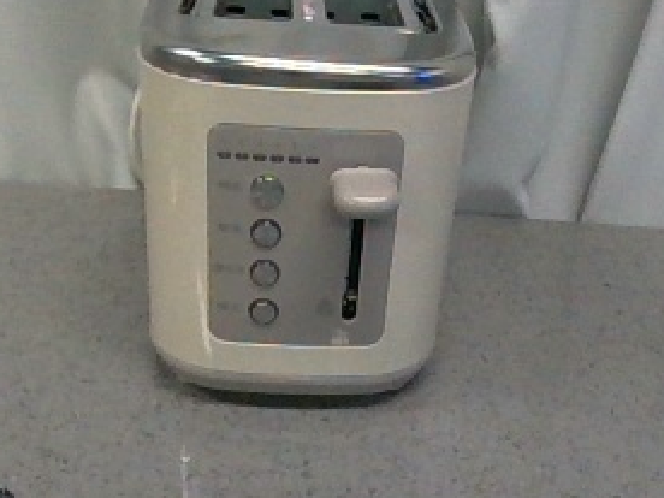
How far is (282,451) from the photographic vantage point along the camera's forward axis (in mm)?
467

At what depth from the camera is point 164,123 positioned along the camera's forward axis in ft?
1.40

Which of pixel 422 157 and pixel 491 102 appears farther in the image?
pixel 491 102

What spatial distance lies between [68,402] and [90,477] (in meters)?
0.06

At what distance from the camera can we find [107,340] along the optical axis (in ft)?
1.78

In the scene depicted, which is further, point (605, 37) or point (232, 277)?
point (605, 37)

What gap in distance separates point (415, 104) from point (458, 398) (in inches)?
6.93

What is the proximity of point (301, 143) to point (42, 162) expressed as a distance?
0.36 meters

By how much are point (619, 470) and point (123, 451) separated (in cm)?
24.5

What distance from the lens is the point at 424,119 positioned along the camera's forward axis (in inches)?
16.65

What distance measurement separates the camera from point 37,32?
674mm

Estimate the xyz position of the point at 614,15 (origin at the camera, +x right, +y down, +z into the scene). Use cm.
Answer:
(18.7, -15.3, 65.7)

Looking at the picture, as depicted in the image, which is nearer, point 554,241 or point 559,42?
point 559,42

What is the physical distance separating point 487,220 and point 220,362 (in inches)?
12.39

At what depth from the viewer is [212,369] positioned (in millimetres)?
475

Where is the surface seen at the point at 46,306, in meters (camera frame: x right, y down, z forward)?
(-0.171, 0.035, 0.572)

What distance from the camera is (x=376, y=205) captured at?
412 millimetres

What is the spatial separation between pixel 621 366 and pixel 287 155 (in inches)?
10.10

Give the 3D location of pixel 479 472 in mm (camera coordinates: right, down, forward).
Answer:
(72, 109, 462)

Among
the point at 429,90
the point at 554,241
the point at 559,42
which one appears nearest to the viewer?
the point at 429,90

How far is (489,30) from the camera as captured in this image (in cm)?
63.7

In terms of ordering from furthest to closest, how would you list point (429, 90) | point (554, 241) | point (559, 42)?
point (554, 241) > point (559, 42) > point (429, 90)

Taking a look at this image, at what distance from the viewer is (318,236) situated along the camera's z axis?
438 millimetres
